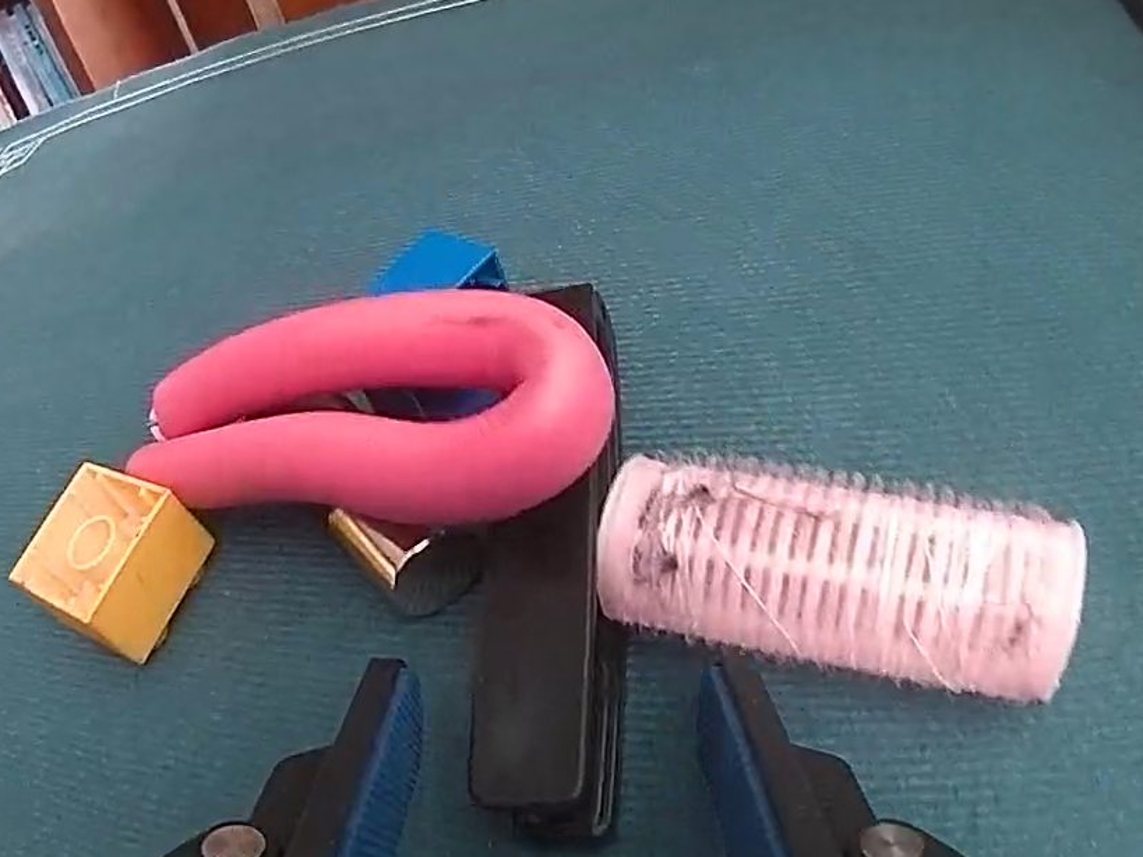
> Measured horizontally, which side edge of the photo is a longer distance from the pink hair roller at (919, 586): left or right?
Left.
> If this image were projected onto a thin screen and watched from in front of the screen, would the yellow toy block at (113, 554) appear to the left or right of the bent pink foam curler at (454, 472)?
Left.
> Starting at the pink hair roller in the picture, which horizontal direction leads toward the bent pink foam curler, left or right?
Left.
